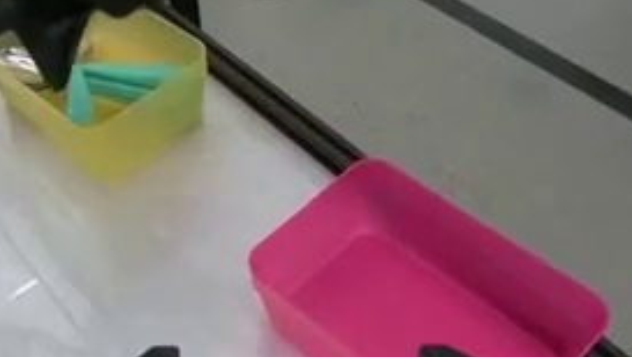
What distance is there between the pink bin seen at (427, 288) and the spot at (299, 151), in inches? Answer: ~6.3 in
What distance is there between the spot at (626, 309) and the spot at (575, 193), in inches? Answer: ~11.8 in
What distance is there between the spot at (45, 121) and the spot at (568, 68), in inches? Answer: ~64.4 in
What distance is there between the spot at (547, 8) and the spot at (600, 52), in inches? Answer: ~8.2 in
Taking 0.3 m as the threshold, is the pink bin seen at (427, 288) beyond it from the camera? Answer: yes
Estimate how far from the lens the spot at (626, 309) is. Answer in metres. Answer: ~1.511 m
